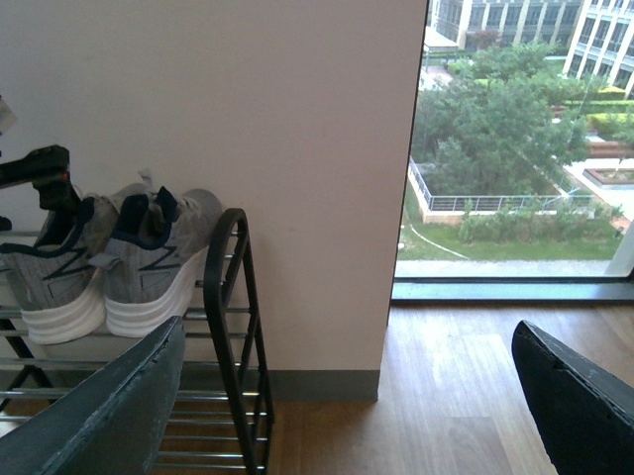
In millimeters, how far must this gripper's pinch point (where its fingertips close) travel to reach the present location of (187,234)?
405

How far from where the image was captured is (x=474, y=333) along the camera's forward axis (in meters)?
1.124

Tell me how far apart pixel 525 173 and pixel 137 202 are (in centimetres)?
96.0

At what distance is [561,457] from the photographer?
0.269 feet

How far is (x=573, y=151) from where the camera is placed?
39.19 inches

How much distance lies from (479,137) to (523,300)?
22.36 inches

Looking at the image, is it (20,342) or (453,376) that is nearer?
(20,342)

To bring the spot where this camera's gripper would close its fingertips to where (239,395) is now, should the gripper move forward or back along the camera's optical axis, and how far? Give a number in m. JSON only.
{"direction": "forward", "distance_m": 0.377}

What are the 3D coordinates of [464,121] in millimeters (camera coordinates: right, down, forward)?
(349, -288, 934)

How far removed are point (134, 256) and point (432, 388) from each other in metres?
0.806

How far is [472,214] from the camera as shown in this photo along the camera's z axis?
1099mm

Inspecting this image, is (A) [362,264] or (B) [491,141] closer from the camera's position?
(A) [362,264]

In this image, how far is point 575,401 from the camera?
7.8 centimetres

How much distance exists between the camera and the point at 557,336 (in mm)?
1105

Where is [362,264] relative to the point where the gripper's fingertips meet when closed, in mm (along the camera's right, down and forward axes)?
(70, 17, 589)

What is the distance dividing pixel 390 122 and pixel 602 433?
52.6cm

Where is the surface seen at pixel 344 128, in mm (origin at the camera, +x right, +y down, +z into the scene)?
(38, -161, 556)

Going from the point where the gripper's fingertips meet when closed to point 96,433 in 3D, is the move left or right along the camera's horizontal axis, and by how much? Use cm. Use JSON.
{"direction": "left", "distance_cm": 4.5}

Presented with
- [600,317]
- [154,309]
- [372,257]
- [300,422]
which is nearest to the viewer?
[154,309]

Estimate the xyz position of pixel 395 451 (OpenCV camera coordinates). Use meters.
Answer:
(0.168, 0.448, 0.838)

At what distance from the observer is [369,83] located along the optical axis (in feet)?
1.722

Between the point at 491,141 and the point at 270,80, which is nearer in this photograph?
the point at 270,80

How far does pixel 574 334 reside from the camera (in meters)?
1.112

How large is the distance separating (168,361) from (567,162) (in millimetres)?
1170

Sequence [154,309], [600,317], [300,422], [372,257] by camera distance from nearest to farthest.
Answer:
1. [154,309]
2. [372,257]
3. [300,422]
4. [600,317]

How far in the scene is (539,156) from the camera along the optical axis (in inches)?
39.33

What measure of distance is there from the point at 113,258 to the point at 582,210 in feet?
3.890
